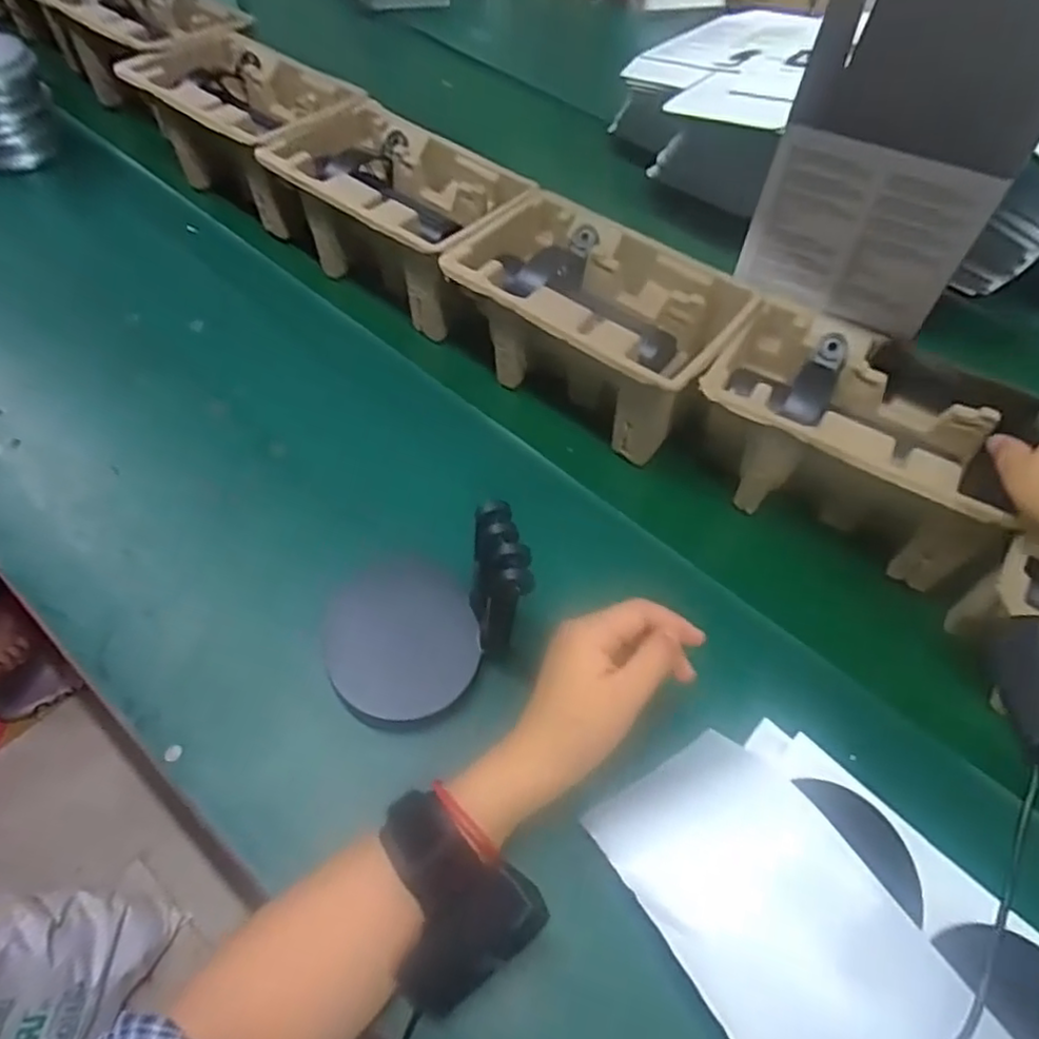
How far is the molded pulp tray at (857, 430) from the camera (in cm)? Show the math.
Opposite edges: (699, 378), (1016, 523)
Actual span ≈ 27.0 cm
Apparent span = √((1016 − 699)² + (523 − 378)²) = 349 px
Focal length ≈ 690 px
Depth = focal length × actual span ÷ apparent span = 690 × 27.0 ÷ 349 = 53.4 cm
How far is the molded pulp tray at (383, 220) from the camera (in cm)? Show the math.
Opposite edges: (256, 152), (534, 187)
Actual span ≈ 27.1 cm
Apparent span = √((534 − 256)² + (187 − 152)²) = 280 px
Depth = focal length × actual span ÷ apparent span = 690 × 27.1 ÷ 280 = 66.8 cm
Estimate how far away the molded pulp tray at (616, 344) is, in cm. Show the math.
Opposite edges: (445, 251), (689, 397)
Actual span ≈ 24.2 cm
Apparent span = √((689 − 445)² + (397 − 251)²) = 284 px
Depth = focal length × actual span ÷ apparent span = 690 × 24.2 ÷ 284 = 58.8 cm
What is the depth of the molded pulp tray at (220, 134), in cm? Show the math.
Opposite edges: (115, 64), (365, 96)
Actual span ≈ 26.8 cm
Apparent span = √((365 − 115)² + (96 − 64)²) = 252 px
Depth = focal length × actual span ÷ apparent span = 690 × 26.8 ÷ 252 = 73.4 cm
